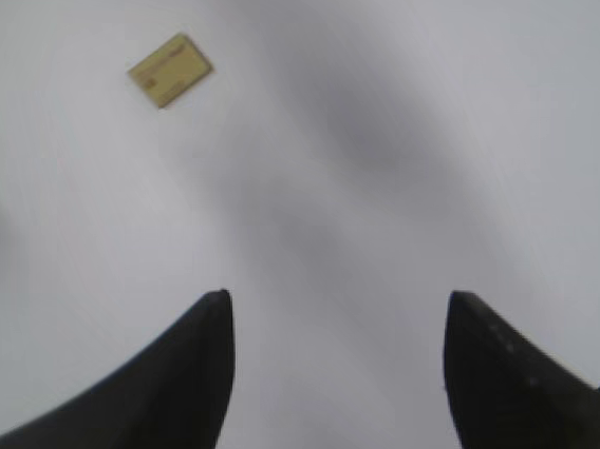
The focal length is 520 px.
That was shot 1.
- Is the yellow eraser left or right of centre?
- Left.
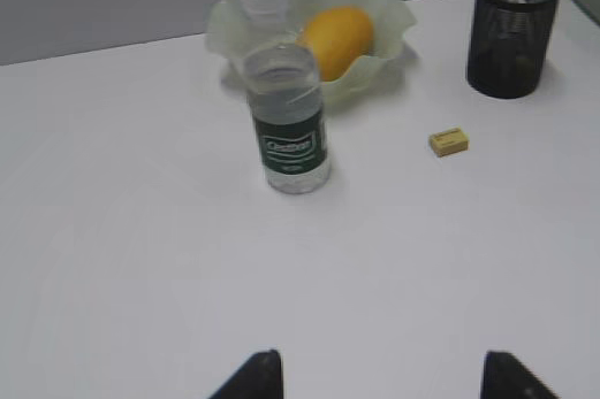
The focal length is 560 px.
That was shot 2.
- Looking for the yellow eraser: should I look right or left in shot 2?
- Right.
